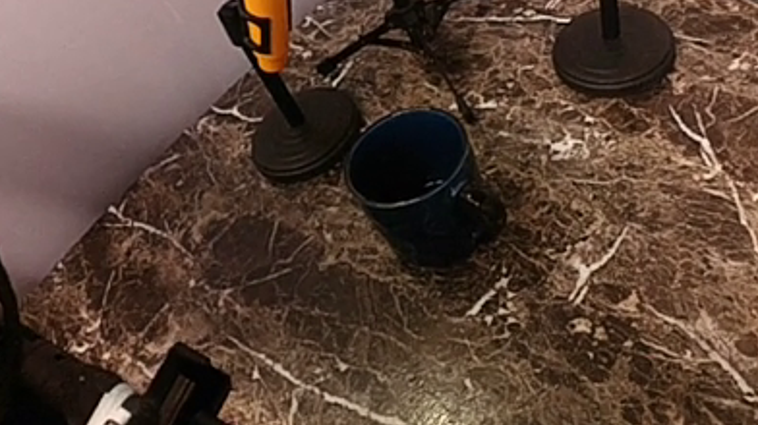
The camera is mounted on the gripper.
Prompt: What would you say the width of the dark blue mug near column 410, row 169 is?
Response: Approx. 7.6 centimetres

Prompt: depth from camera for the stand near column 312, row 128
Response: Approx. 61.3 centimetres

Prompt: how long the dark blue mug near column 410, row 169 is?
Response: Approx. 11.6 centimetres

